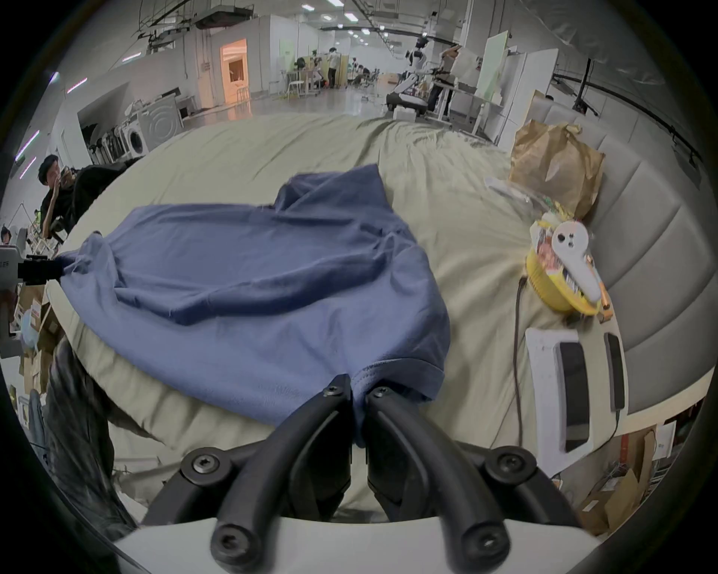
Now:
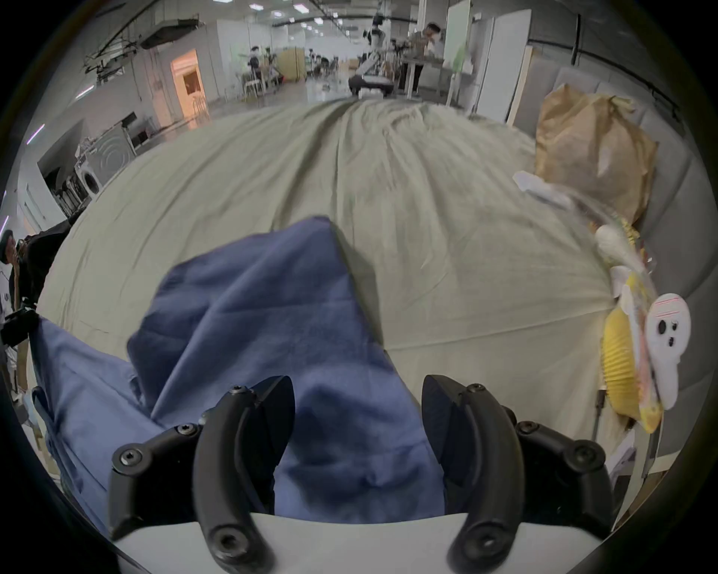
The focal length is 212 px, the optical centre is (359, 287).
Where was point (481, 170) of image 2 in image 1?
[461, 173]
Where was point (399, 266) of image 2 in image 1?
[403, 197]
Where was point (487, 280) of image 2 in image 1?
[444, 209]
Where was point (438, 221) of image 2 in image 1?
[425, 187]
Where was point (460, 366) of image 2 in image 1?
[425, 227]
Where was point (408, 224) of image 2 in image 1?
[410, 186]
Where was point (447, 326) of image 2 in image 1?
[421, 216]
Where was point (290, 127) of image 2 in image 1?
[349, 133]
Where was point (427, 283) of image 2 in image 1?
[414, 204]
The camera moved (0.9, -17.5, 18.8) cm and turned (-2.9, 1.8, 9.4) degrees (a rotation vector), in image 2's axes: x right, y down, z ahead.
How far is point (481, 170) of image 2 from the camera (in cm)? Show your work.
In image 1: (461, 173)
Lens distortion: too large to triangulate
Depth by eye ≈ 25.4 cm
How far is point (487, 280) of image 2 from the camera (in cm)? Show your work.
In image 1: (444, 209)
Lens distortion: too large to triangulate
Depth by eye ≈ 15.6 cm
